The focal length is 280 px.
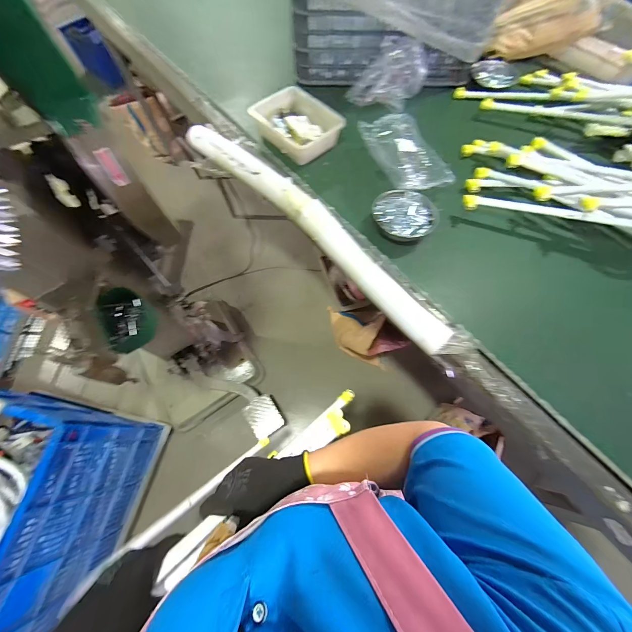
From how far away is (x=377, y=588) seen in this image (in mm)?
174

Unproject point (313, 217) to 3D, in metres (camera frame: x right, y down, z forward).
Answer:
(-0.007, -0.257, 0.734)

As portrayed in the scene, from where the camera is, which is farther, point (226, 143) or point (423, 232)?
point (226, 143)

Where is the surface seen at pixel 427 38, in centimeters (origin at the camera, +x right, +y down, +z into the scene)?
(33.2, -82.9, 84.2)

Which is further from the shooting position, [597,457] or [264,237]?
[264,237]

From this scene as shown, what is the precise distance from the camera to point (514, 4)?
0.893 meters

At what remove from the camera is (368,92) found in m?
0.896

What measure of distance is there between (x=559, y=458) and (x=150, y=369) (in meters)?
1.618

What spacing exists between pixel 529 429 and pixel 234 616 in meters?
0.594

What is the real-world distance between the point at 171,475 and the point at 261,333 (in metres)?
0.820

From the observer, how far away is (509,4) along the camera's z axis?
0.892 meters

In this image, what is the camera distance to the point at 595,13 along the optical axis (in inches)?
35.54

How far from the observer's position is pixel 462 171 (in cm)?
83.9

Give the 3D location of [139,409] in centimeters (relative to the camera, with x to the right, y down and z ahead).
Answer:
(-91.5, 48.6, 146.4)

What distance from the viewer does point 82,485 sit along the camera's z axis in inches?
40.14

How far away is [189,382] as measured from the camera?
1.282 metres

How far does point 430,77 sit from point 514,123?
0.331 m

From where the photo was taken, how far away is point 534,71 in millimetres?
983

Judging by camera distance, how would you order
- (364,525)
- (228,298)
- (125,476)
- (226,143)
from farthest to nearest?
(228,298) → (125,476) → (226,143) → (364,525)

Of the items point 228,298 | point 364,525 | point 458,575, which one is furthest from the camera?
point 228,298

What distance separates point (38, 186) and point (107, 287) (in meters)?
0.269

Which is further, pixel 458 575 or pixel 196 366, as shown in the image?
pixel 196 366

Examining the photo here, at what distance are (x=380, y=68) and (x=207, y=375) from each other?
1.325 m
